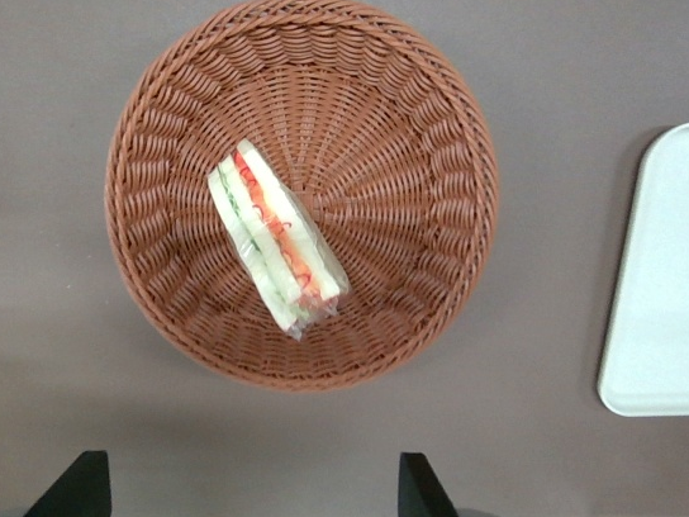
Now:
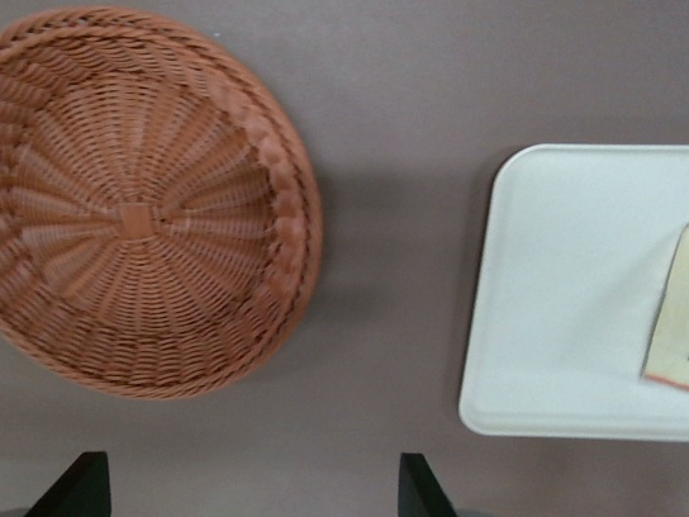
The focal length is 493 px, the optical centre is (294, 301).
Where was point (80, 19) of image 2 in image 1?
[281, 9]
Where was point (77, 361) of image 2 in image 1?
[231, 356]
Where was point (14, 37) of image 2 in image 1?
[214, 27]
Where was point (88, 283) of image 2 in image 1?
[237, 277]
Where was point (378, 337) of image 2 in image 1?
[520, 321]
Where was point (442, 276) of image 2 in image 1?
[586, 257]
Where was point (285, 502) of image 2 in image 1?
hidden
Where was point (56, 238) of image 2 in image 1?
[209, 232]
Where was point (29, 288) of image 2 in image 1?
[180, 283]
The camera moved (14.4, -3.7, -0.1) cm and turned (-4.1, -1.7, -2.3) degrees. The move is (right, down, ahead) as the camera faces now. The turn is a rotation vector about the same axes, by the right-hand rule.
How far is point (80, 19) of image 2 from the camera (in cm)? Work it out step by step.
In image 1: (281, 9)
Lens distortion: small
Corrected for the turn = (281, 9) rotated by (4.1, 1.7, 2.3) degrees = (308, -41)
Disparity in x = 308 - 80 = 228 px
Pixels from centre = 308 - 294 = 14 px
Depth = (focal length × move right - pixels from centre × move ahead) / disparity = (493 × 14.4 - 14 × (-0.1)) / 228 = (7099.2 - (-1.4)) / 228 = 7100.6 / 228 = 31.1 cm
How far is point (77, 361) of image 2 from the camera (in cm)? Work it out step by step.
In image 1: (231, 356)
Lens distortion: small
Corrected for the turn = (231, 356) rotated by (4.1, 1.7, 2.3) degrees = (245, 318)
Disparity in x = 245 - 77 = 168 px
Pixels from centre = 245 - 294 = -49 px
Depth = (focal length × move right - pixels from centre × move ahead) / disparity = (493 × 14.4 - (-49) × (-0.1)) / 168 = (7099.2 - 4.9) / 168 = 7094.3 / 168 = 42.2 cm
